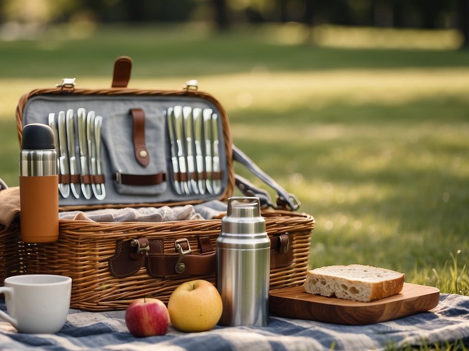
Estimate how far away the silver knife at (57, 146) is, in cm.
367.2
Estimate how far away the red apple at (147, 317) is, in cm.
267.4
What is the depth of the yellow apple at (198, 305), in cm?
273.4
